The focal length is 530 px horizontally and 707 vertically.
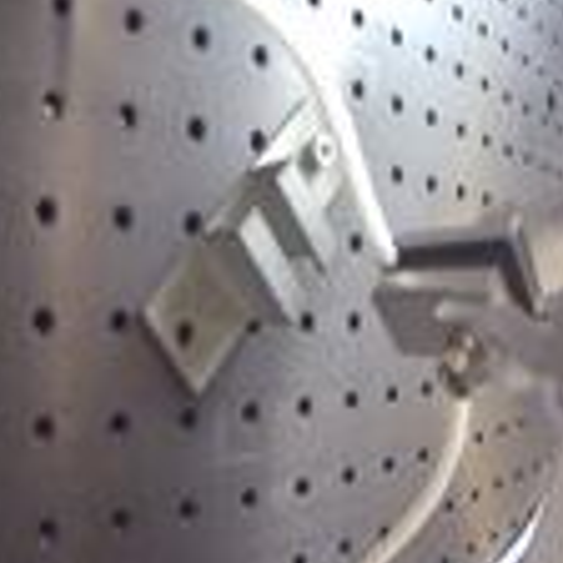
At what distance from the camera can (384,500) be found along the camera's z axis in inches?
9.09

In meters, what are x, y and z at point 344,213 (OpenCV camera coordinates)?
(0.025, -0.021, 0.213)

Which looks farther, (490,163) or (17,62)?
(490,163)

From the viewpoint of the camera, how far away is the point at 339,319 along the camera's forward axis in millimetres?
213

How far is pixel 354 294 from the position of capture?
0.217 m

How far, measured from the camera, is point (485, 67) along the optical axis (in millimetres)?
273

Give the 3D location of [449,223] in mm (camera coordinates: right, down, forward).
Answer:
(84, -22, 254)

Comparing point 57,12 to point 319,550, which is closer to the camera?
point 57,12

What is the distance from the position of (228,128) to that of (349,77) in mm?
61

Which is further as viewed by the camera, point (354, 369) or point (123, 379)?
point (354, 369)

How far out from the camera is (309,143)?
0.197m

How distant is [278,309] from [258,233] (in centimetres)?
1.9

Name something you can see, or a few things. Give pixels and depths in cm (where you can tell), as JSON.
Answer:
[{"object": "cable", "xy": [424, 505]}, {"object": "clip", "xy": [248, 253], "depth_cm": 15.6}]

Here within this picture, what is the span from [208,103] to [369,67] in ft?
0.263

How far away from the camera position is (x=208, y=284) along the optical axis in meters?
0.175

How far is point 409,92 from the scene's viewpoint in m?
0.235

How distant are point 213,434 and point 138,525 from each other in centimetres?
3.6

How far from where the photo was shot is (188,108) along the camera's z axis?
173 millimetres
